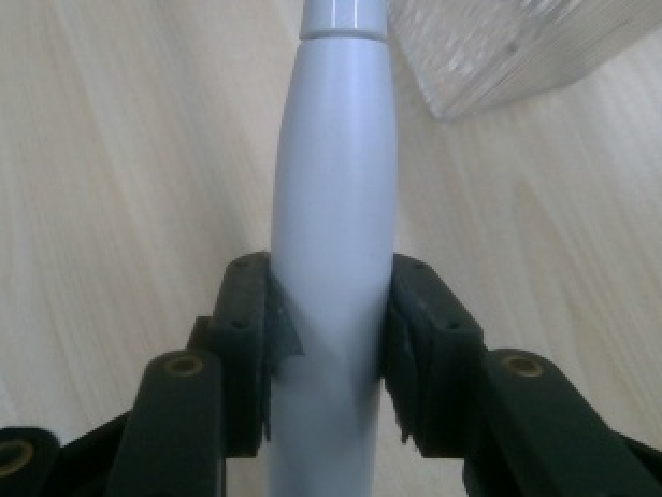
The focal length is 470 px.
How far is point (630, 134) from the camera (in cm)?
19.5
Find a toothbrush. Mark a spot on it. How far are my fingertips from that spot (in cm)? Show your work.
Where the fingertips would meet: at (317, 285), depth ≈ 11.2 cm
Toothbrush: at (334, 209), depth ≈ 8.4 cm
Ahead = object depth - fingertip depth = 8.4 - 11.2 = -2.8 cm
Right of the fingertips ≈ 0.1 cm
Down from the fingertips ≈ -1.5 cm
Total distance = √(ahead² + right² + down²) = √((-2.8)² + 0.1² + (-1.5)²) = 3.2 cm
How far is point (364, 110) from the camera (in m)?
0.083
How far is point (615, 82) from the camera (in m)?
0.198
